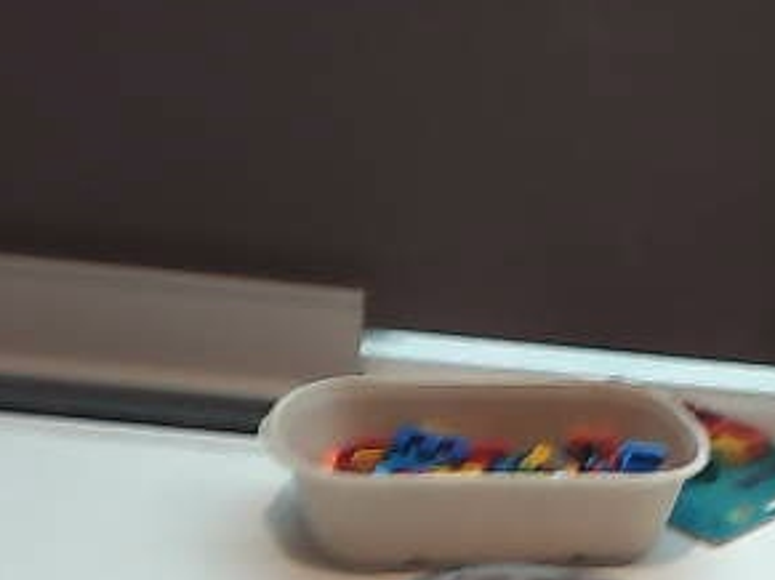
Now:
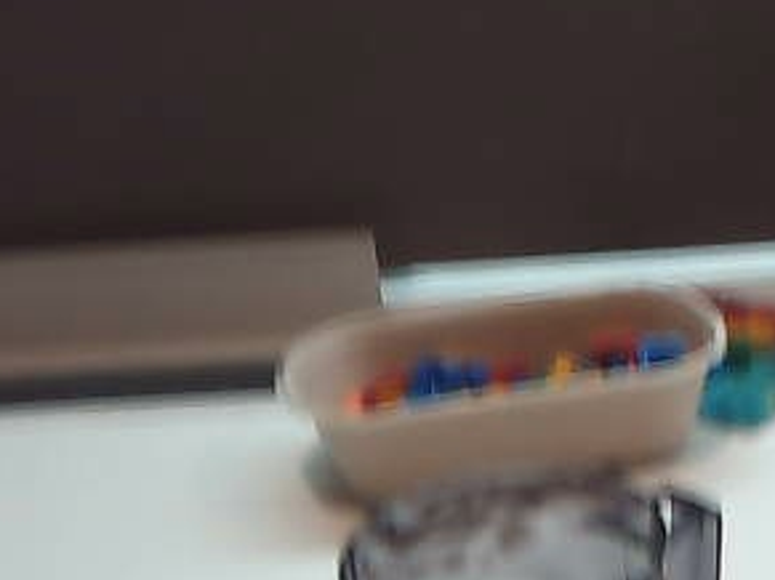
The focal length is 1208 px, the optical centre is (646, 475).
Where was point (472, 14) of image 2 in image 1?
[497, 103]
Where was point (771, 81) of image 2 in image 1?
[770, 212]
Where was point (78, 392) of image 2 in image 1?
[41, 405]
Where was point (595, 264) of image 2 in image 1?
[574, 356]
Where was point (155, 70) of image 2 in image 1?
[175, 102]
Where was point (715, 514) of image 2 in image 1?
out of view
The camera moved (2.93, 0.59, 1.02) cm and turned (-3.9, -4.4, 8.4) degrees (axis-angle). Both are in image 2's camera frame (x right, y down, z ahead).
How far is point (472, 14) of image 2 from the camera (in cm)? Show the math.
Match in image 1: (497, 103)
Lens distortion: small
Without the rotation = (497, 103) rotated by (3.9, 4.4, -8.4) degrees = (528, 34)
Shift in x = 528 - 472 = 56 px
Pixels from centre = 528 - 646 = -118 px
Depth = (focal length * move right - pixels from centre * move ahead) / shift = (1208 * 2.93 - (-118) * 1.02) / 56 = (3539.44 - (-120.36)) / 56 = 3659.8 / 56 = 65.4 cm
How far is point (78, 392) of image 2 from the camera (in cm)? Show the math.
Match in image 1: (41, 405)
Lens distortion: small
Without the rotation = (41, 405) rotated by (3.9, 4.4, -8.4) degrees = (141, 406)
Shift in x = 141 - 78 = 63 px
Pixels from centre = 141 - 646 = -505 px
Depth = (focal length * move right - pixels from centre * move ahead) / shift = (1208 * 2.93 - (-505) * 1.02) / 63 = (3539.44 - (-515.1)) / 63 = 4054.54 / 63 = 64.4 cm
